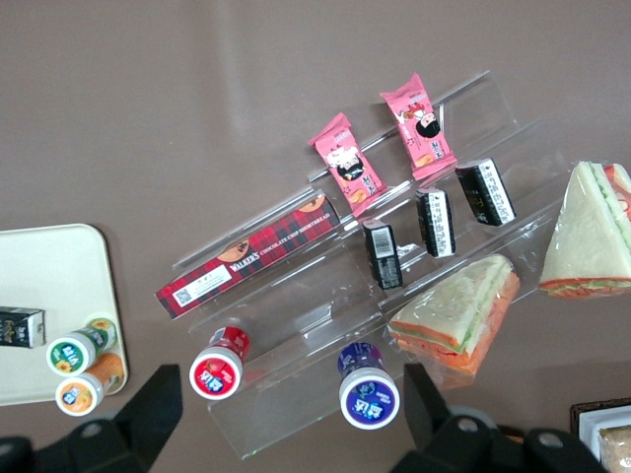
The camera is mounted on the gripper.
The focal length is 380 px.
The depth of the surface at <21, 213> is 55.3 centimeters.
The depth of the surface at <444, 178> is 53.3 centimeters.
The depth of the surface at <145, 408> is 10.9 centimeters.
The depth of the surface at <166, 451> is 60.3 centimeters.
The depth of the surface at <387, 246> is 41.9 centimeters.
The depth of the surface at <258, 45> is 52.8 centimeters.
